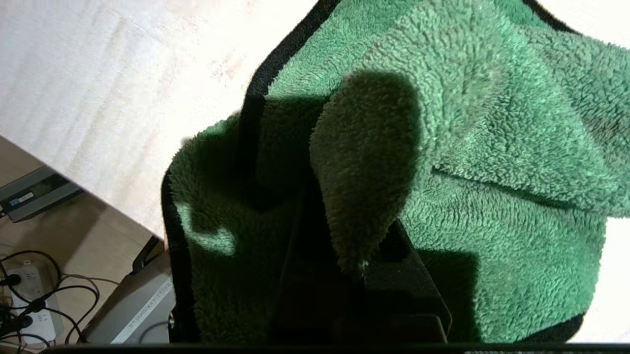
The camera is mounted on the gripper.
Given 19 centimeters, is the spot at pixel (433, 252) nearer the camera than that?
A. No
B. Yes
B. Yes
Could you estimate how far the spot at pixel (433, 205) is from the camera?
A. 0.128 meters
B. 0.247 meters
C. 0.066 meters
A. 0.128 meters
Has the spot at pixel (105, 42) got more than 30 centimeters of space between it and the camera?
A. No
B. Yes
A. No
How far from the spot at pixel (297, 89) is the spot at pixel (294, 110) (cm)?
0.8 centimeters
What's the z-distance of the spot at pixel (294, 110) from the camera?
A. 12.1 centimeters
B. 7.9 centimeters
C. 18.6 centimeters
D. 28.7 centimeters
A. 12.1 centimeters
